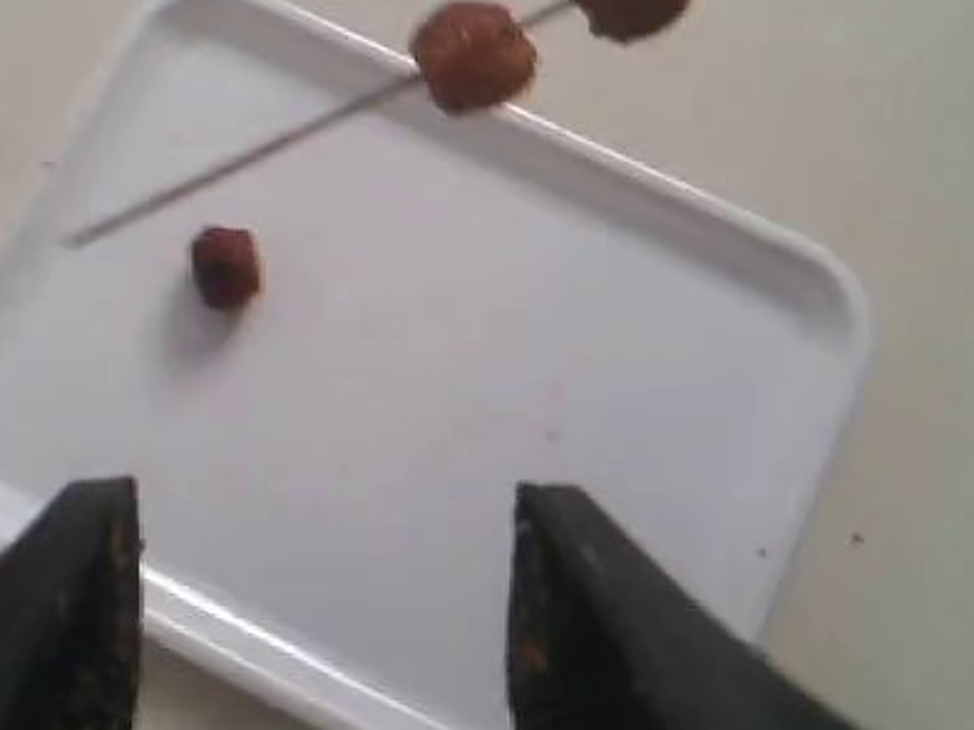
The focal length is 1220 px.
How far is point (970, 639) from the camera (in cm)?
36.4
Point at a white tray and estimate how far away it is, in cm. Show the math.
Location: (503, 306)
Endpoints: (30, 205), (772, 593)
Size in the image = √((772 - 30)² + (593 - 205)²) = 837 px
Physical size ≈ 25.5 cm
Depth = focal length × physical size / size in the image = 1220 × 25.5 / 837 = 37.2 cm
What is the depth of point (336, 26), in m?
0.409
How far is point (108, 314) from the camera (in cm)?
38.4
